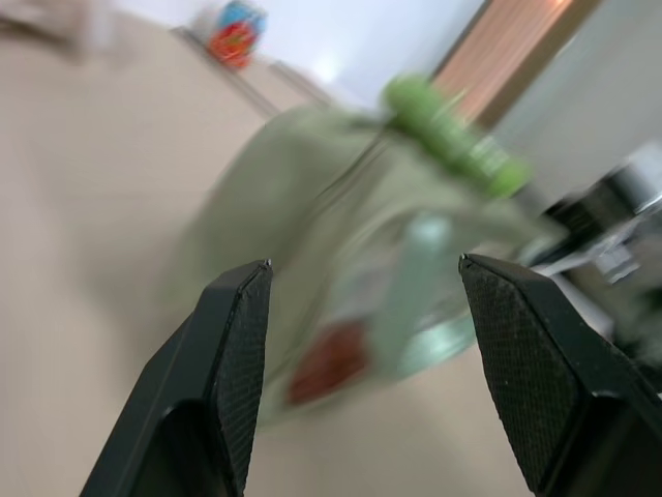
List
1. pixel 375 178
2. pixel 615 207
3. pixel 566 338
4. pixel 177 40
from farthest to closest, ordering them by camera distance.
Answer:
pixel 177 40 > pixel 615 207 > pixel 375 178 > pixel 566 338

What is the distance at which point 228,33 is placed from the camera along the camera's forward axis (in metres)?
0.58

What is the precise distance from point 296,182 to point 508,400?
12.8 cm

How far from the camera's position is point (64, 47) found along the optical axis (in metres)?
0.40

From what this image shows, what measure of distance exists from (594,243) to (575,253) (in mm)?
16

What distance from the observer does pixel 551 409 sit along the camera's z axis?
0.06 metres

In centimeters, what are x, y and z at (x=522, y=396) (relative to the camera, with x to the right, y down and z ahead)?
(3.3, 2.6, 7.2)

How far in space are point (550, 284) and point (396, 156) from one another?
0.344 feet

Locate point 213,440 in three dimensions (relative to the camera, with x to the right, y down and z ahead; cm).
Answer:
(-1.8, 2.9, 6.0)

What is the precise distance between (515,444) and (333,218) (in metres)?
0.11

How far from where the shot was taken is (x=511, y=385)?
0.251ft

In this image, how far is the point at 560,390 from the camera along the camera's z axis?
2.39 inches

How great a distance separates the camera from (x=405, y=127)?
20.0 centimetres

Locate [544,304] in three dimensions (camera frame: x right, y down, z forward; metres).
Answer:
(0.036, 0.010, 0.070)

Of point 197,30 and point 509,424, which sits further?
point 197,30

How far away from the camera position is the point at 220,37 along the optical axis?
1.934 feet

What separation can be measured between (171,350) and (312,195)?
0.12 metres

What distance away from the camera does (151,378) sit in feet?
0.20

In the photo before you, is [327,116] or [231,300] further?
[327,116]

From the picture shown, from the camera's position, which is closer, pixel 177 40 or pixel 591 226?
pixel 591 226

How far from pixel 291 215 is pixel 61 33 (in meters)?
0.34

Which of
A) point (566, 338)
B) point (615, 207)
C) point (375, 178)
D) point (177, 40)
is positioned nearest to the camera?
point (566, 338)

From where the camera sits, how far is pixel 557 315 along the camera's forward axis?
2.67 inches
